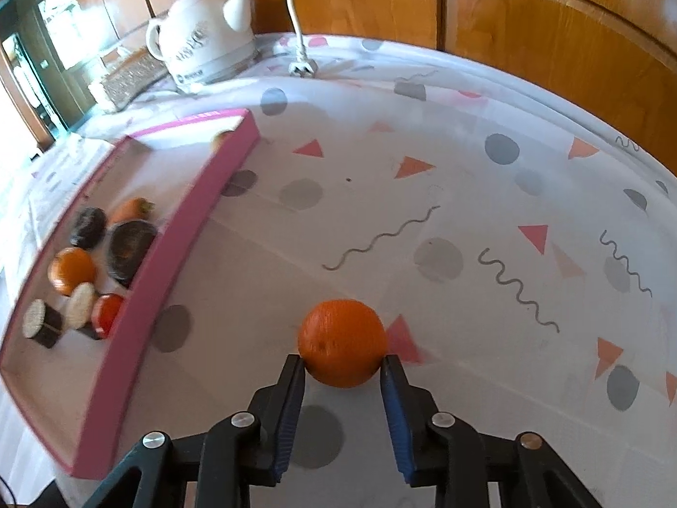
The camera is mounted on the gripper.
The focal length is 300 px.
Question: From this photo, how wide is the orange at <341, 339>?
Answer: Looks like 3.6 cm.

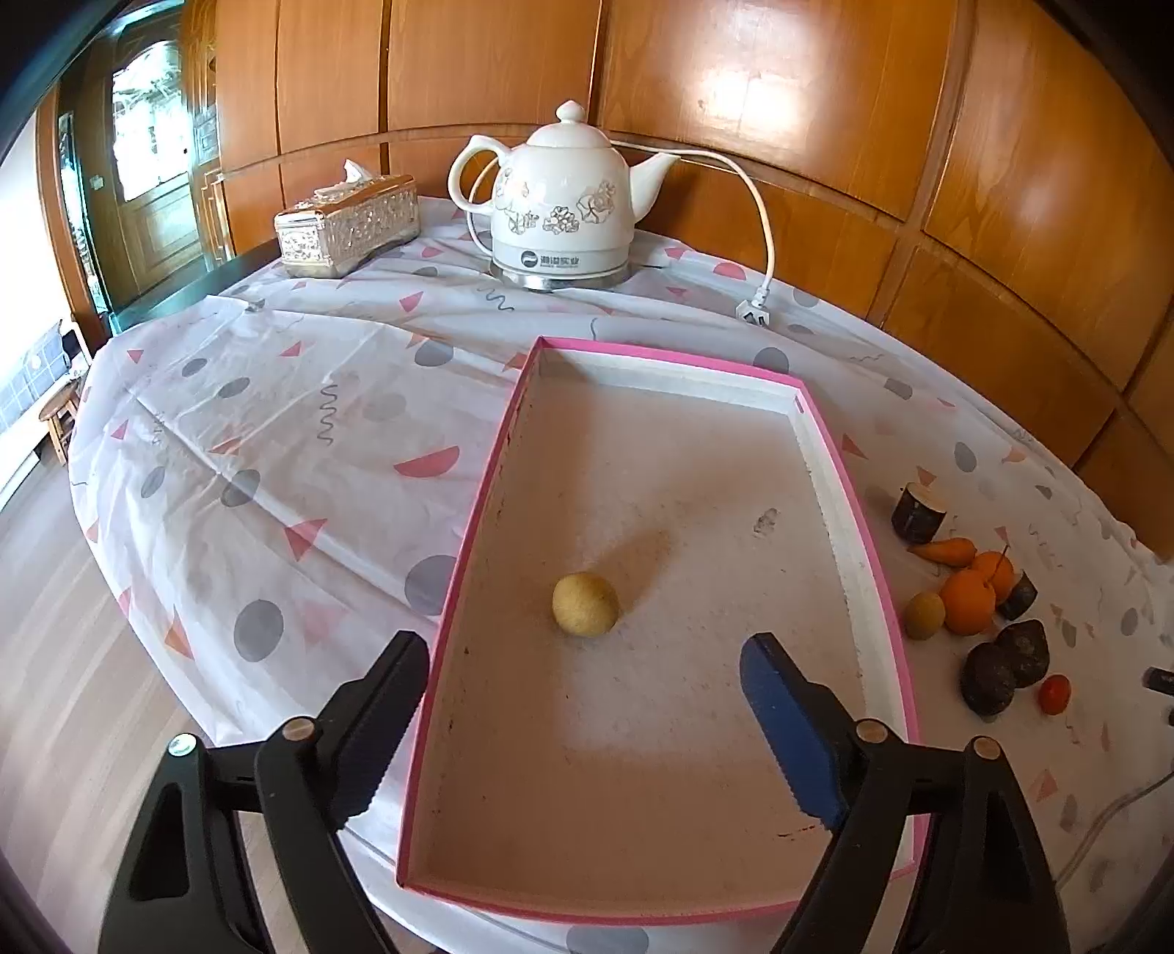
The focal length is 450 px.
Question: From this photo, how wide is the small yellow fruit at <585, 604>?
Answer: Looks like 2.6 cm.

